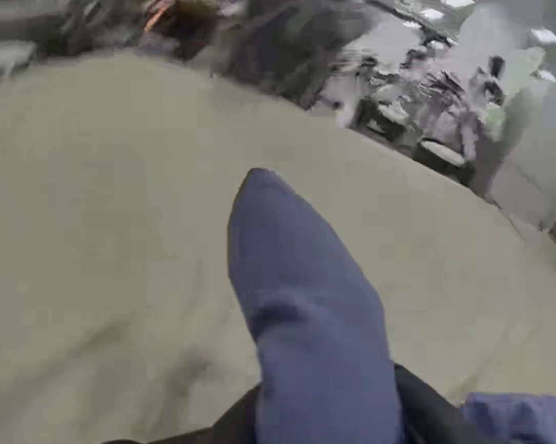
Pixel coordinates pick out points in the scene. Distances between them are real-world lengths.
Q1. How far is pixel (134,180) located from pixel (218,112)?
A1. It's about 36.7cm.

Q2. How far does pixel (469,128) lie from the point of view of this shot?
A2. Approximately 250.4cm.

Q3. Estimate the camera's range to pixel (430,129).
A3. 340.9cm or so.

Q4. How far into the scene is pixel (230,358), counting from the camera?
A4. Pixel (230,358) sits about 21.2cm away.

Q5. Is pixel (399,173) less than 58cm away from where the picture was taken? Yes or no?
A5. no

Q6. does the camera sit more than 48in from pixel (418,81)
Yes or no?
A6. yes

